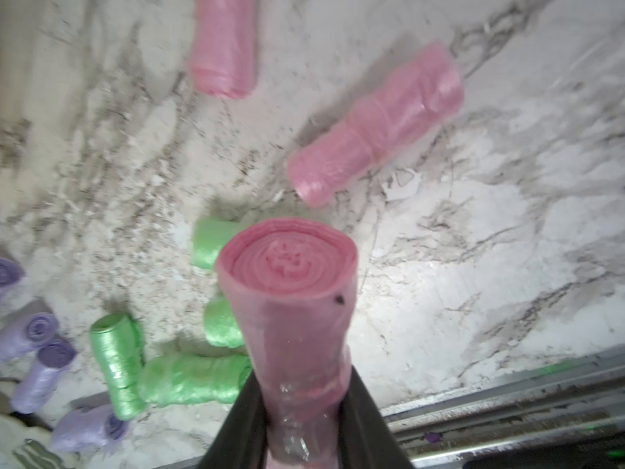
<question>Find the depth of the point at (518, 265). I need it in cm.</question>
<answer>18.4 centimeters</answer>
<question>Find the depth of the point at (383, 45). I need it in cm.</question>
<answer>16.7 centimeters</answer>
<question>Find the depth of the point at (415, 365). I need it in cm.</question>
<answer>21.8 centimeters</answer>
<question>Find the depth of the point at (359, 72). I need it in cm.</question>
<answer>17.3 centimeters</answer>
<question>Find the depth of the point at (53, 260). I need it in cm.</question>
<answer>27.5 centimeters</answer>
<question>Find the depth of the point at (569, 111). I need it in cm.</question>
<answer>15.8 centimeters</answer>
